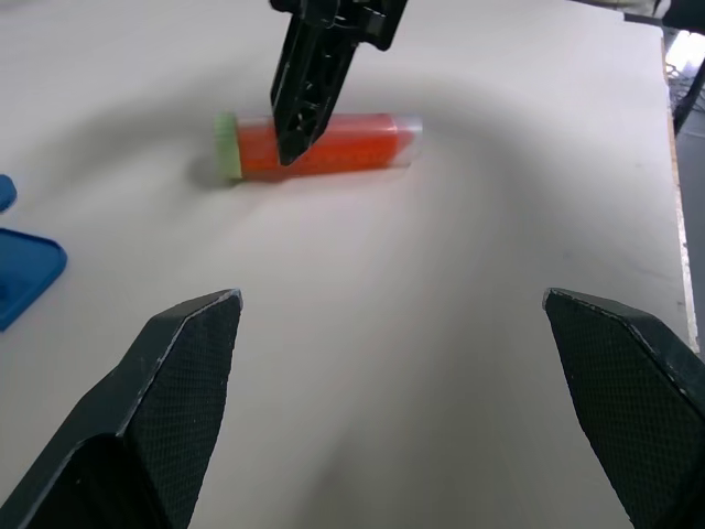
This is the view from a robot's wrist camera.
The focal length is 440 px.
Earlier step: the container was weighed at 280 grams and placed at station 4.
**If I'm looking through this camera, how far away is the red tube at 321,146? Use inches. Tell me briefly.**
Its depth is about 9.5 inches.

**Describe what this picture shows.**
A clear tube with red contents and a light green end lies on a white table beneath a black gripper finger, with two dark gripper jaws in the foreground and part of a blue object at the left.

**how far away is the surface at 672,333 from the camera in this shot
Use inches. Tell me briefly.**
The depth is 2.8 inches.

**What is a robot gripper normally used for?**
It is used to grasp, hold and move objects.

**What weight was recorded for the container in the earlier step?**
The container was recorded at 280 grams.

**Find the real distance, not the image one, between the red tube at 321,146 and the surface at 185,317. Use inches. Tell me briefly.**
approx 7.2 inches

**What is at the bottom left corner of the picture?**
A black gripper jaw

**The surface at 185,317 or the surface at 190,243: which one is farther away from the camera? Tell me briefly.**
The surface at 190,243, by depth.

